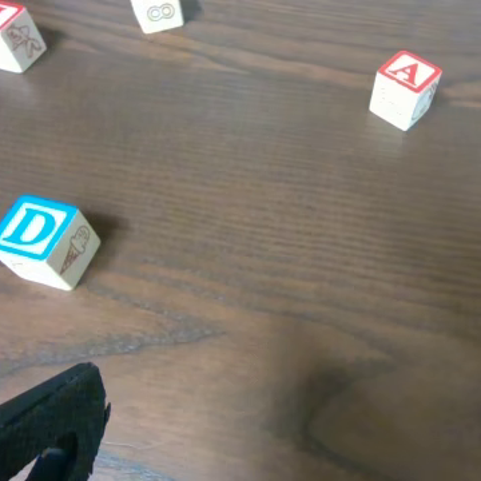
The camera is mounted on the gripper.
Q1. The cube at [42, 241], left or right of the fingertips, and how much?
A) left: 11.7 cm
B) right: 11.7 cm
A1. A)

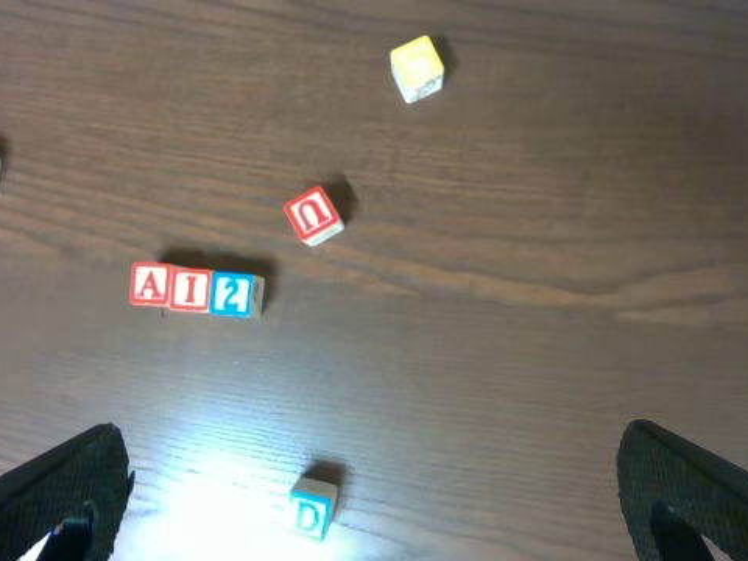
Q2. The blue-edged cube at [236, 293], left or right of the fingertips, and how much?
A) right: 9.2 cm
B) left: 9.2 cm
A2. B)

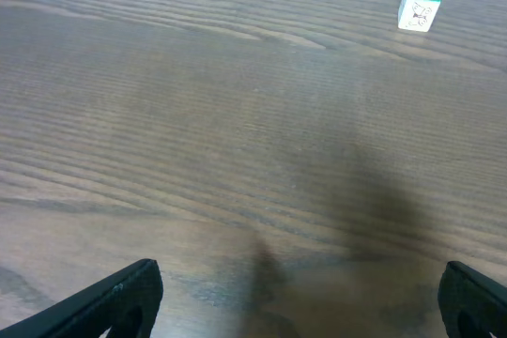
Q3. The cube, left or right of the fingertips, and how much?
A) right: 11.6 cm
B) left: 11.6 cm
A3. A)

